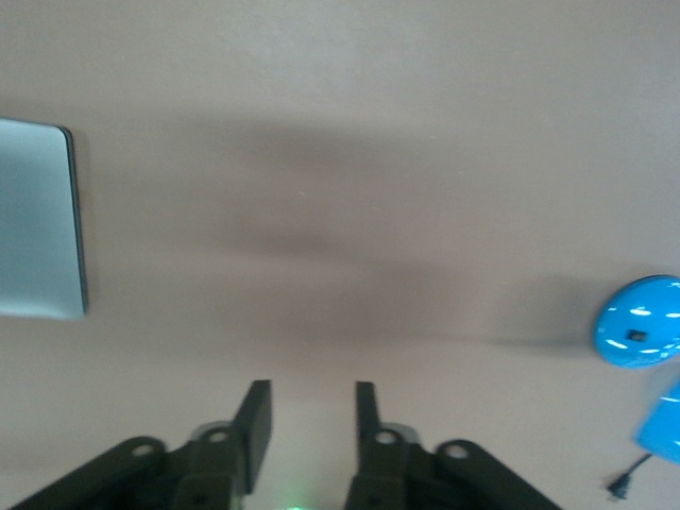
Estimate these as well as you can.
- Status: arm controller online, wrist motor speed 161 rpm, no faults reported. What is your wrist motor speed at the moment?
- My wrist motor speed is 161 rpm.
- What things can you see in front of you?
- A flat silver device, two shiny blue objects, a short dark cord and my black gripper fingers.
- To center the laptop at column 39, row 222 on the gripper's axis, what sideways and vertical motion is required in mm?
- 295 millimetres to the left; 65 millimetres up
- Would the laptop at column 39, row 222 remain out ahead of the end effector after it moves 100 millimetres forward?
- Yes
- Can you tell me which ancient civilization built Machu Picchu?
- Machu Picchu was built by the Inca in the 15th century.
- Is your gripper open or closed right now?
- My gripper is open, with a gap between its two black fingers.
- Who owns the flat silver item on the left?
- I can't tell who owns it from what I see.
